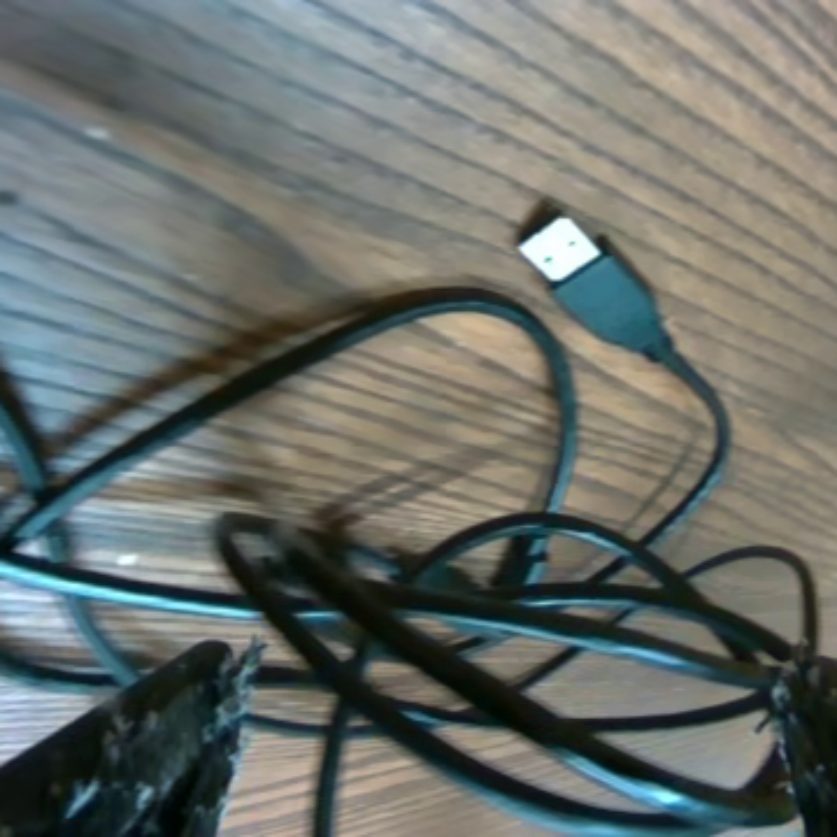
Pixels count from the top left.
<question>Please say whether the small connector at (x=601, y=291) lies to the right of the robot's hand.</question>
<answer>Yep.</answer>
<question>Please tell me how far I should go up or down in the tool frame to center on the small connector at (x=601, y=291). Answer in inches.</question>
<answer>Shift 1.0 inches up.</answer>
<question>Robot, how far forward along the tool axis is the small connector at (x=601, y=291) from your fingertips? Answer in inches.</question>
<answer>Roughly 3.5 inches ahead of the tips.</answer>
